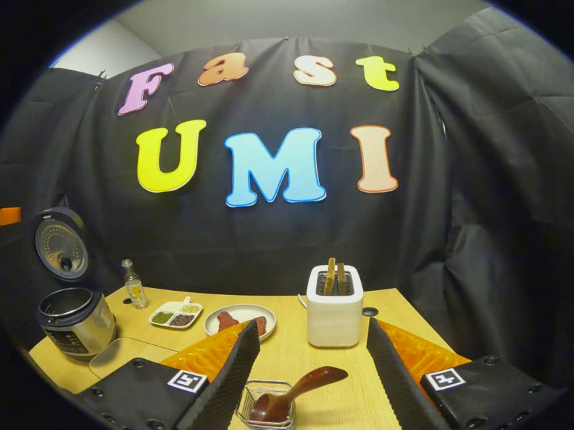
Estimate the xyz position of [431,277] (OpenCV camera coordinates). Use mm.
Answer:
(546, 267, 686)

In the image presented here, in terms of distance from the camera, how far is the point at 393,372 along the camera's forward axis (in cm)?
7.0

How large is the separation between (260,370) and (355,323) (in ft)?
0.774

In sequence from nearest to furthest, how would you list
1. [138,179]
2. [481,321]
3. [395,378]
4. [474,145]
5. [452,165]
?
1. [395,378]
2. [481,321]
3. [474,145]
4. [452,165]
5. [138,179]

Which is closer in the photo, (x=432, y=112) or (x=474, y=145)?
(x=474, y=145)

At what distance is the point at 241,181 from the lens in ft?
2.642

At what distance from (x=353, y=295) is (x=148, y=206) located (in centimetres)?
85.0

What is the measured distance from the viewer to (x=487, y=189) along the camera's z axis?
0.502 metres

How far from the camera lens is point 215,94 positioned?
0.791 meters

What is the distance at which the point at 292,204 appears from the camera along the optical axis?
0.801 metres

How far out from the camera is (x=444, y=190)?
0.687 m

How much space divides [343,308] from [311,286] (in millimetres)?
98

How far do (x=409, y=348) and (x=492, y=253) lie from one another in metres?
0.714

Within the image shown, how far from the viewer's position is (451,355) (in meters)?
0.064

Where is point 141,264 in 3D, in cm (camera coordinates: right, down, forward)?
(-66.5, 22.9, 81.8)

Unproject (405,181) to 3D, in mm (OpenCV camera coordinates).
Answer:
(455, -155, 775)

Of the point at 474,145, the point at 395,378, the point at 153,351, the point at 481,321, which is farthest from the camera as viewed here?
the point at 474,145

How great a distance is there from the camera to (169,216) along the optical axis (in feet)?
2.661

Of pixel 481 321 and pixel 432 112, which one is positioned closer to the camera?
pixel 481 321

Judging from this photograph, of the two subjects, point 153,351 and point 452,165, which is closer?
point 153,351

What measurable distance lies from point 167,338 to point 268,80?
1.113 meters

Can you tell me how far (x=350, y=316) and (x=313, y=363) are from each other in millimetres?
147

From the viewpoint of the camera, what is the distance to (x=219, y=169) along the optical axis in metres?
0.806
